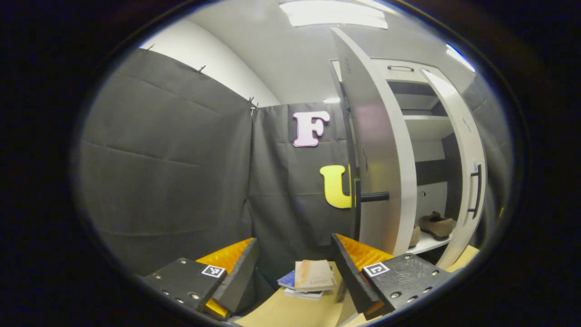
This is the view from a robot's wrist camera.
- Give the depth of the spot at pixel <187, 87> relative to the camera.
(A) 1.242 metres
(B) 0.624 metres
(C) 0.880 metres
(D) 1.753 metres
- B
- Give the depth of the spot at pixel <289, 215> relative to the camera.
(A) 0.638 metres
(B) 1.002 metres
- B
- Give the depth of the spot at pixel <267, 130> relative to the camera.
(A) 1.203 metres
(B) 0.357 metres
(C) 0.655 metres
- A
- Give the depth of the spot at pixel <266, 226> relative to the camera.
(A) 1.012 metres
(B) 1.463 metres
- A
